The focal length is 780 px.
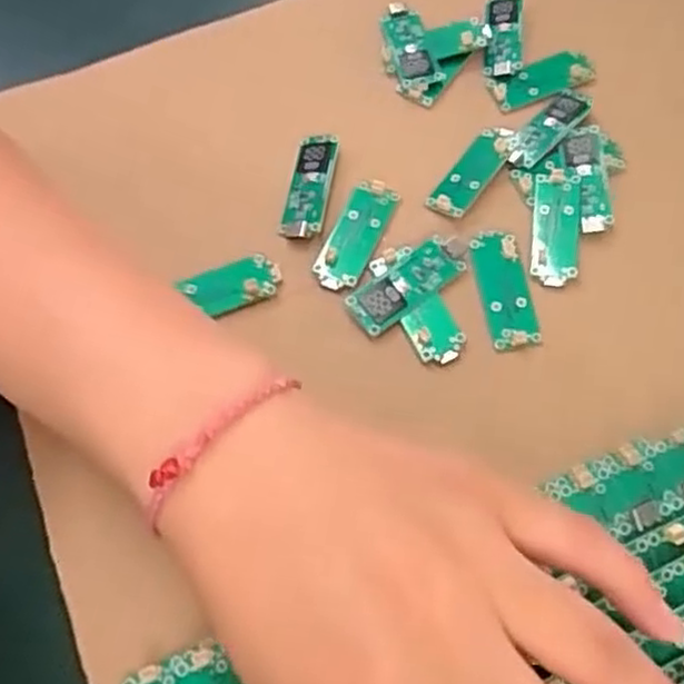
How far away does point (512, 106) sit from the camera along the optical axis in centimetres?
33.9

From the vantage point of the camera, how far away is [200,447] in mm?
206

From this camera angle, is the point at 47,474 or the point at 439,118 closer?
the point at 47,474

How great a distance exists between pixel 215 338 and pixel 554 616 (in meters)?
0.115

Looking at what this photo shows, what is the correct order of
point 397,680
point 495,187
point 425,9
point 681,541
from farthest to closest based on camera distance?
1. point 425,9
2. point 495,187
3. point 681,541
4. point 397,680

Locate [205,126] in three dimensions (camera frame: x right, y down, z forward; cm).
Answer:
(-6.2, -10.1, 36.1)

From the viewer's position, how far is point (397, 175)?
1.076 feet

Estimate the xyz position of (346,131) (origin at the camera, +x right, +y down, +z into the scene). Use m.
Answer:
(0.003, -0.095, 0.345)

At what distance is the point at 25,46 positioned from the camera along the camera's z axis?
1.435 feet

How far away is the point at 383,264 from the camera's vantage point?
1.022 feet

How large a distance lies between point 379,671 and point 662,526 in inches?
4.40

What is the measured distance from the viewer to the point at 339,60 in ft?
1.174

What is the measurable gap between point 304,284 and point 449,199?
69 millimetres

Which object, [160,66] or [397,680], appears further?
[160,66]

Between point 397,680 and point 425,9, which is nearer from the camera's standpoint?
point 397,680

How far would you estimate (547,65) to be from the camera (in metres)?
0.339

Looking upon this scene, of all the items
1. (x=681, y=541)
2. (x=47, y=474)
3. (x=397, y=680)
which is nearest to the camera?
(x=397, y=680)

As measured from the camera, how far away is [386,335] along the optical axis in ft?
0.986

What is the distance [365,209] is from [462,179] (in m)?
0.043

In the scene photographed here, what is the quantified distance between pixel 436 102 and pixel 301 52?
72 mm

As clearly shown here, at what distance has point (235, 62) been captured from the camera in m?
0.368

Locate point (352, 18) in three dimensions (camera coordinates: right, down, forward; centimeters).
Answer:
(0.5, -15.6, 36.1)

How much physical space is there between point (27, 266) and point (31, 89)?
0.147 metres
